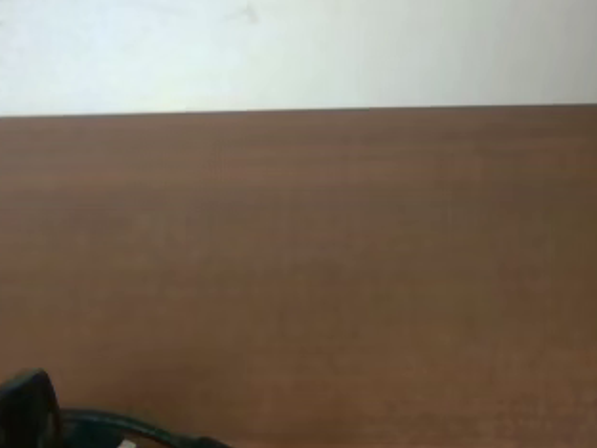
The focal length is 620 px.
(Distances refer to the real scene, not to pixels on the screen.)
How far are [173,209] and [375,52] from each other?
0.818 feet

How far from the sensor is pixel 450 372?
1.054ft

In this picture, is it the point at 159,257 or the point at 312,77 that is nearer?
the point at 159,257

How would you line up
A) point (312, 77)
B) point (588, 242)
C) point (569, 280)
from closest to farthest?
point (569, 280) < point (588, 242) < point (312, 77)

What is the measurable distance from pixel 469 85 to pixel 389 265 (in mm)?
275

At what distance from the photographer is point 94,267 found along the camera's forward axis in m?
0.42

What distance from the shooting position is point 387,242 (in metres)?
0.42

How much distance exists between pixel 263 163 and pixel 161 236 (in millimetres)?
121

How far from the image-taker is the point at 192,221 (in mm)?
463

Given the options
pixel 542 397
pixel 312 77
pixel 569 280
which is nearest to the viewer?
pixel 542 397

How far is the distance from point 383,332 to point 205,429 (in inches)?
4.24

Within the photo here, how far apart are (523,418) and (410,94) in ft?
1.25

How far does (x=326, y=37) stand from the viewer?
1.898 feet

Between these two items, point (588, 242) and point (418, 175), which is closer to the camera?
point (588, 242)

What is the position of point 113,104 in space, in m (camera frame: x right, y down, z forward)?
(-0.181, -0.120, 0.633)

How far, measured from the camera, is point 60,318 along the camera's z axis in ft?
1.26

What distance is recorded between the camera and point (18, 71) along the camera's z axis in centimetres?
62.3

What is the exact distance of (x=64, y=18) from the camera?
58.9 cm

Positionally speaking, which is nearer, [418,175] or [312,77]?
[418,175]

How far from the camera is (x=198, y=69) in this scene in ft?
1.99

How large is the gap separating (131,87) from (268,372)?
0.39 m

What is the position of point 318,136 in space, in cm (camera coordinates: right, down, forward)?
(2.0, -8.0, 56.9)

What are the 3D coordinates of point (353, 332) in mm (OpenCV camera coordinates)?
(32, 60, 352)
